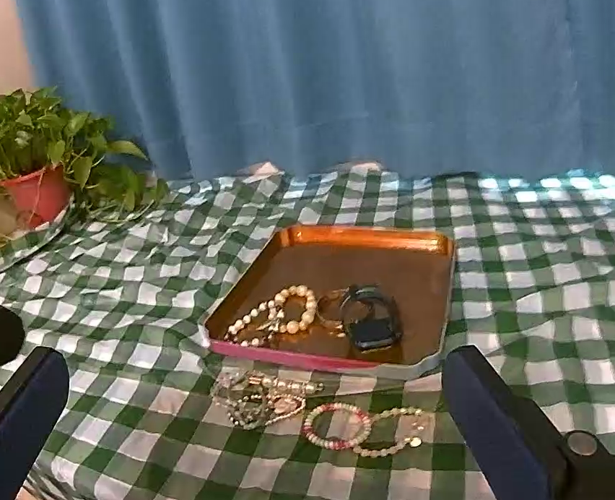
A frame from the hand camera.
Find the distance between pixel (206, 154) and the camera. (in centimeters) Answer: Around 83.9 centimeters.
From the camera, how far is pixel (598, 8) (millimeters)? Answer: Around 492 millimeters.
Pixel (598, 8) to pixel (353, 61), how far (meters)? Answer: Around 0.439 meters.
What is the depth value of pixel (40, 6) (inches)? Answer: Around 30.7 inches.
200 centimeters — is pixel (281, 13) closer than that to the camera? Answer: Yes.
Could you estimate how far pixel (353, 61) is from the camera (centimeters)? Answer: Around 72.4 centimeters.
